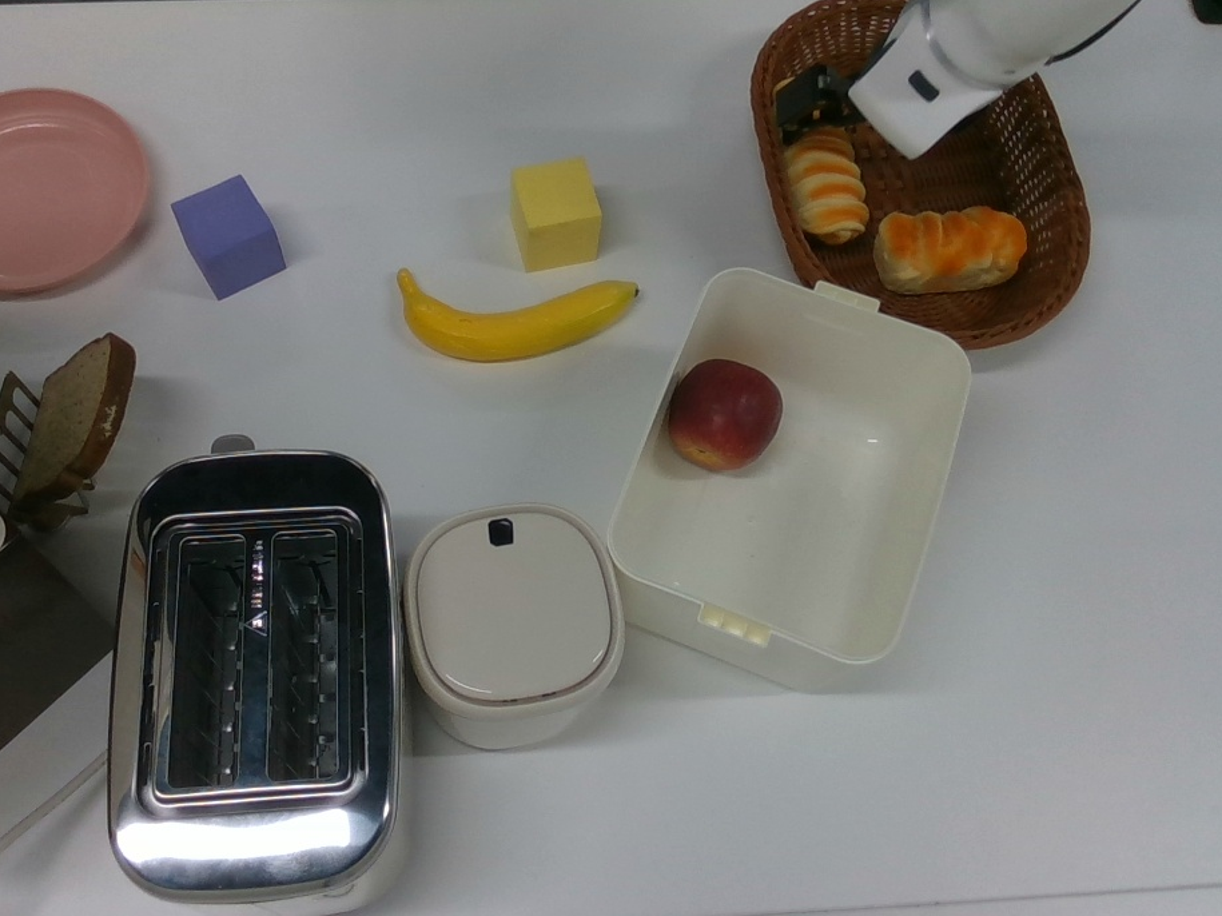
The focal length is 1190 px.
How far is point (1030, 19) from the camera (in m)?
0.680
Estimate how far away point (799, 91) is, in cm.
88.2
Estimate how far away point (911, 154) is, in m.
0.779
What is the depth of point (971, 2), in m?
0.710
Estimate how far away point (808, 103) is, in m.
0.870
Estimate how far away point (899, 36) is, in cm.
77.0
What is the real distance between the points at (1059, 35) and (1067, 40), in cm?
1.0
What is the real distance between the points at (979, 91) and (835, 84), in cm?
12.5
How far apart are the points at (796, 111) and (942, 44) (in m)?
0.149
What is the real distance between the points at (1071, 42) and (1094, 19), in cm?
2.6
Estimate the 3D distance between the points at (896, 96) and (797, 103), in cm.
13.0
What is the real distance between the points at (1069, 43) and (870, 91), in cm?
11.9
